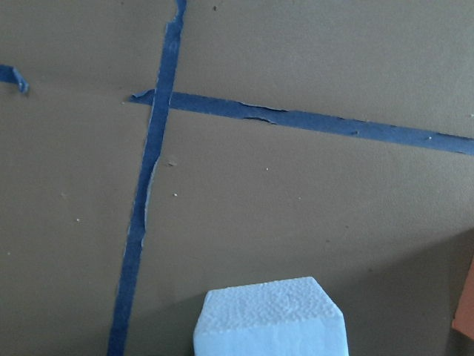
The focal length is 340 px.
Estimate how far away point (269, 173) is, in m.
0.195
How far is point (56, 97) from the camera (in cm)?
19.9
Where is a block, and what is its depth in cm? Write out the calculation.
Location: (286, 317)
Endpoints: (200, 316), (342, 316)
Apparent size = 342 - 200 = 142 px
True size: about 6.1 cm
Depth = focal length * true size / apparent size = 340 * 6.1 / 142 = 14.6 cm
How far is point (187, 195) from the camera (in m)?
0.196
